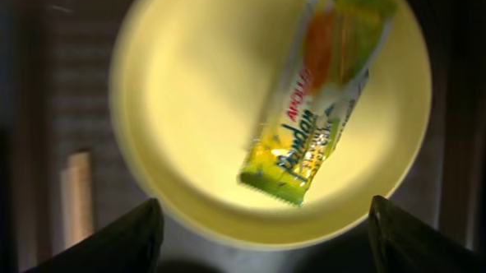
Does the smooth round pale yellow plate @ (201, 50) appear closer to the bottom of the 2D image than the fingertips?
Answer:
No.
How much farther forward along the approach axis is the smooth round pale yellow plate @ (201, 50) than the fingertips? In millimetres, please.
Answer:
94 millimetres.
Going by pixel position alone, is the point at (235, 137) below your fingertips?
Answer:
No.
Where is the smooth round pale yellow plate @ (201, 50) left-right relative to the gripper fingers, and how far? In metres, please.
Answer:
Left: 0.036 metres.
